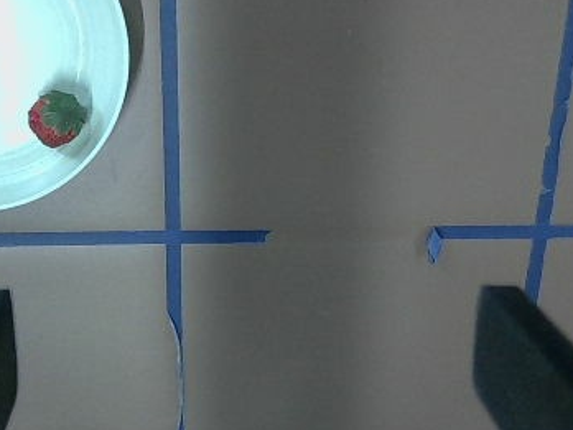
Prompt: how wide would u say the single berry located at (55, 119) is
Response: around 3.1 centimeters

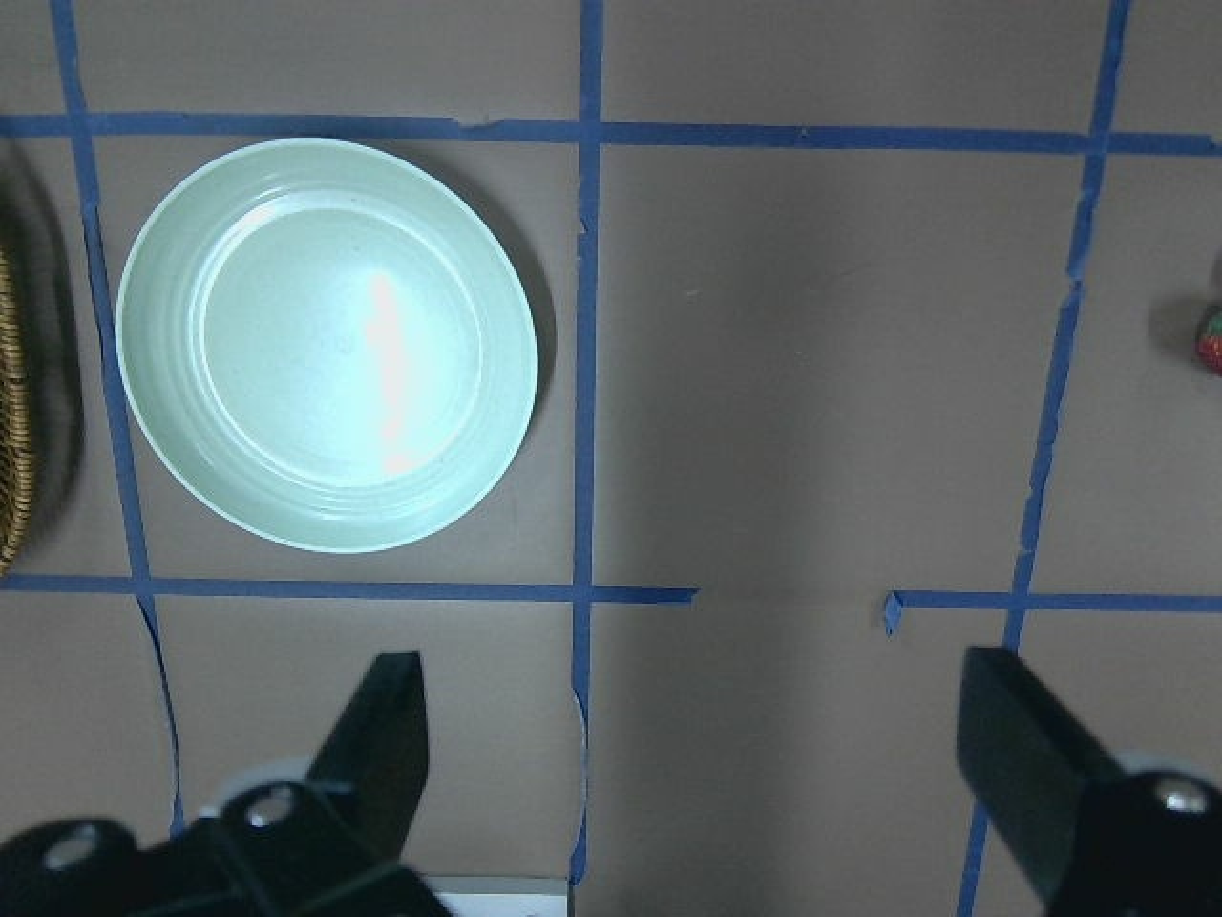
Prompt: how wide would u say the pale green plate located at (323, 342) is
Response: around 19.9 centimeters

